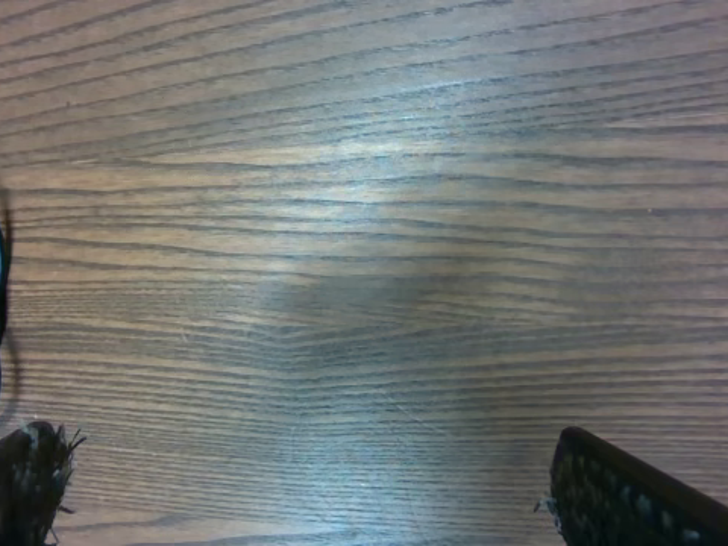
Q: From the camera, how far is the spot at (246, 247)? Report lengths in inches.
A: 7.8 inches from the camera.
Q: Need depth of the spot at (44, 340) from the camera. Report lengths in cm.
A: It's roughly 21.4 centimeters from the lens.
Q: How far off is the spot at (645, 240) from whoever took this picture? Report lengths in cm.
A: Approximately 18.5 centimeters.
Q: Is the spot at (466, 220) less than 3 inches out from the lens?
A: no
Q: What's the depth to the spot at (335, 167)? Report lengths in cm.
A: It's roughly 19.1 centimeters from the lens.
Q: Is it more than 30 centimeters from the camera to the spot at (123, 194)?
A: no
